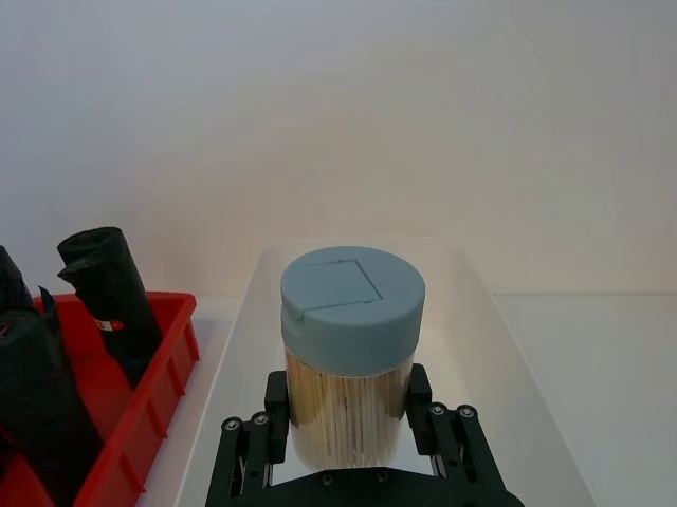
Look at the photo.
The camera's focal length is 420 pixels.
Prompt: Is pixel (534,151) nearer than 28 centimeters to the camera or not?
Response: no

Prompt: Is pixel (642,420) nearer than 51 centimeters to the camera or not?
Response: yes

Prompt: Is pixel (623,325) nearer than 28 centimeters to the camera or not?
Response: no

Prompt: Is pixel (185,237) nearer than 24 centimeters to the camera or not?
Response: no

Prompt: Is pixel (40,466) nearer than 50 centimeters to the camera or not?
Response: yes

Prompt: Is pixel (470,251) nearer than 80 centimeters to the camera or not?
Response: yes

